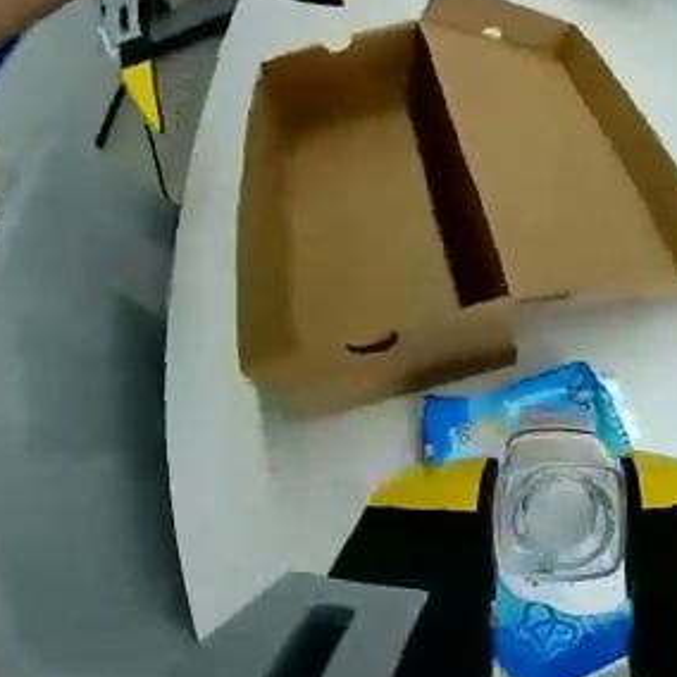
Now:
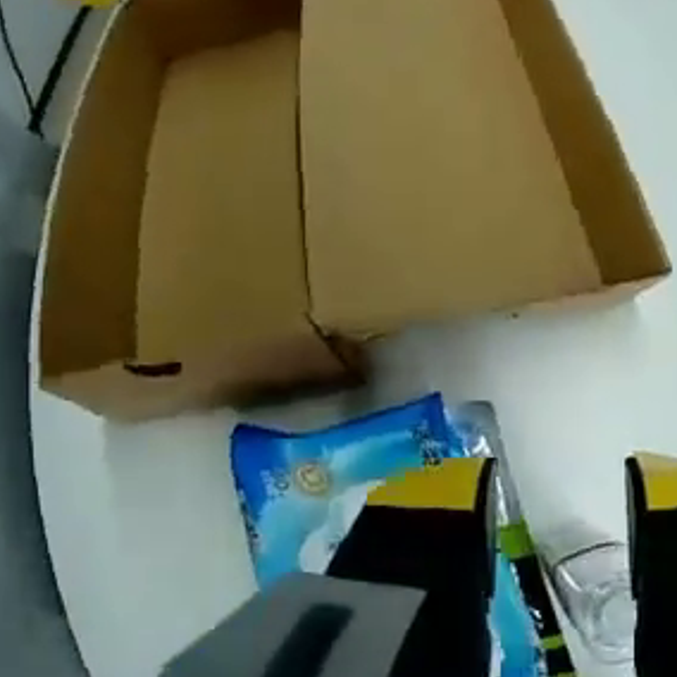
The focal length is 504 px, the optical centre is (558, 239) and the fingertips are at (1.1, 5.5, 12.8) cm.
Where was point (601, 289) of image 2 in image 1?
out of view
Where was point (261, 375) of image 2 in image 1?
[448, 351]
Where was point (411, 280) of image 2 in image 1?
[558, 269]
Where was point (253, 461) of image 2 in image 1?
[443, 420]
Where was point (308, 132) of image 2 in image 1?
[478, 175]
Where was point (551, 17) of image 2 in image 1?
[617, 88]
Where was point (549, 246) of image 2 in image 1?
[641, 247]
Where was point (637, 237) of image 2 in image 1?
out of view
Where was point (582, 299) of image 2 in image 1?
[667, 288]
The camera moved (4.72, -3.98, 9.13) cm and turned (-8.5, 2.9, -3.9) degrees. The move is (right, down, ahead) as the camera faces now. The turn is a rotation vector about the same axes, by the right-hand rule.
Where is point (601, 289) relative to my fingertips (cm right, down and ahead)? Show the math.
In image 1: out of view, so can't triangulate
Depth by eye: about 20.2 cm
Right of the camera = (x - centre x) * depth / focal length = (601 - 558) * 20.2 / 504 = 1.7 cm
Down from the camera = (y - centre y) * depth / focal length = (289 - 239) * 20.2 / 504 = 2.0 cm
Offset = (right, down, depth) - fingertips = (1.7, 2.0, 20.2) - (1.1, 5.5, 12.8) = (0.6, -3.5, 7.4) cm
Between the fingers? no
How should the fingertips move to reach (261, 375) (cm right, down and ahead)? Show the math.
In image 1: (448, 351)
Lens distortion: too large to triangulate
Depth by eye: about 18.2 cm
Right of the camera: about -12.7 cm
Down from the camera: about 5.8 cm
Offset = (right, down, depth) - fingertips = (-12.7, 5.8, 18.2) - (1.1, 5.5, 12.8) = (-13.8, 0.3, 5.4) cm
Between the fingers? no
